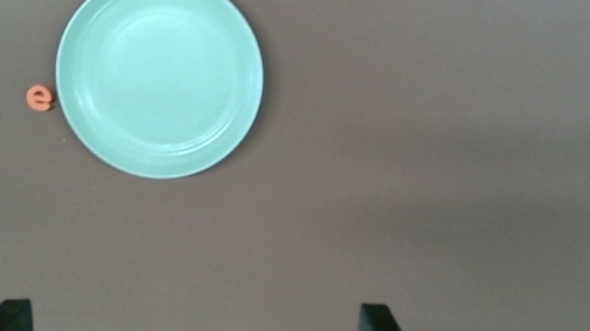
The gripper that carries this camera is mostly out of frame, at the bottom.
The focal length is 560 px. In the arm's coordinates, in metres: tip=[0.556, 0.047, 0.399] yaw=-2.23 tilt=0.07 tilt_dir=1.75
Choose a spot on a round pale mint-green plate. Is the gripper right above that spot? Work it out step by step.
Round pale mint-green plate: at (158, 62)
Going straight down, the gripper lands at: (241, 108)
Gap right in the picture ≈ -0.081 m
Gap up in the picture ≈ 0.045 m
Picture right, in the arm's axes = (cos(yaw), sin(yaw)) = (cos(-2.23), sin(-2.23)) = (-0.612, -0.790)
Picture up, in the arm's axes = (-sin(yaw), cos(yaw)) = (0.790, -0.612)
Move = gap right × picture right + gap up × picture up = -0.081 × (-0.612, -0.790) + 0.045 × (0.790, -0.612) = (0.085, 0.036) m
Target = tip + move = (0.556, 0.047) + (0.085, 0.036) = (0.641, 0.083) m
Distance to move = √(0.085² + 0.036²) = 0.092 m
Lined up (within 0.02 m)? 0.092 ≥ 0.02, so no
